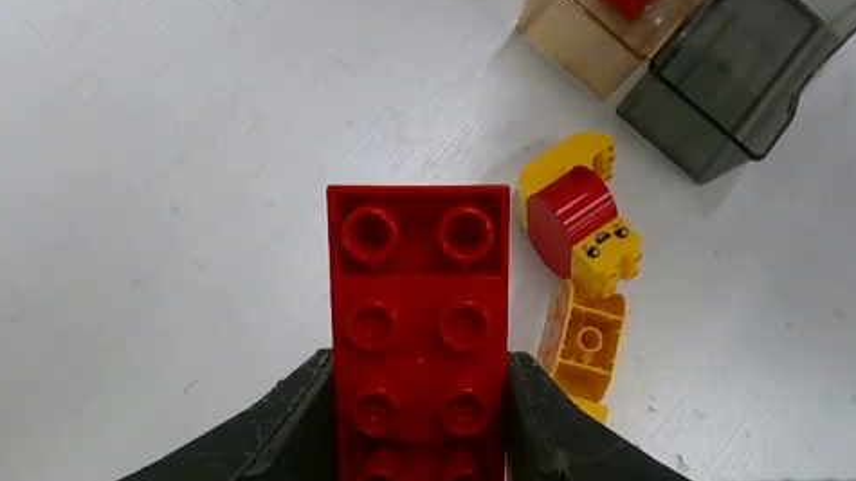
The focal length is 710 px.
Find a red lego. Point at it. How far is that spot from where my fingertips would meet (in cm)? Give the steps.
Where the fingertips would meet: pixel (420, 366), depth ≈ 14.9 cm
Red lego: pixel (417, 251), depth ≈ 12.3 cm
Forward = object depth − fingertip depth = 12.3 − 14.9 = -2.6 cm
Right of the fingertips ≈ 0.0 cm
Down from the fingertips ≈ -2.3 cm
Total distance = √(forward² + right² + down²) = √((-2.6)² + 0.0² + (-2.3)²) = 3.5 cm
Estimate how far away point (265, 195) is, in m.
0.40
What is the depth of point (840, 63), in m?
0.46
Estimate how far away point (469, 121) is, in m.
0.42
